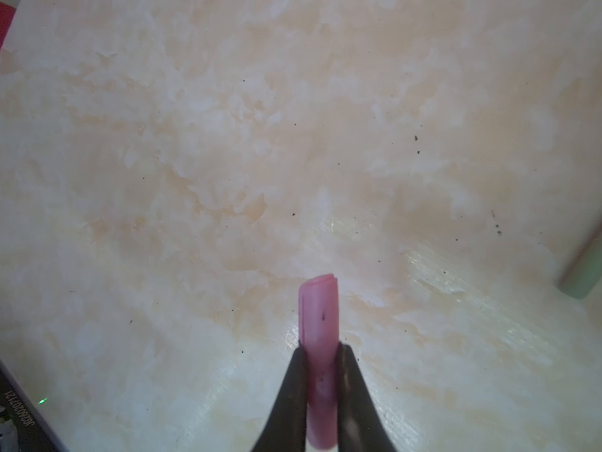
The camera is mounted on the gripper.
<question>Find out if the point at (368,71) is farther than 300 mm from the camera</question>
<answer>No</answer>
<question>Based on this photo, what's the distance between the pink pen cap at (320,313) and the point at (233,112)? Measure in millimetres.</question>
<answer>173</answer>
<question>Tell me if the pink pen cap at (320,313) is beyond 210 mm from the camera.</question>
<answer>No</answer>
<question>how far away is the point at (229,129) from the point at (502,326)
Measure in millimetres.</question>
<answer>225</answer>
<question>Which one's further back, the point at (233,112) or the point at (126,19)?</question>
<answer>point at (126,19)</answer>
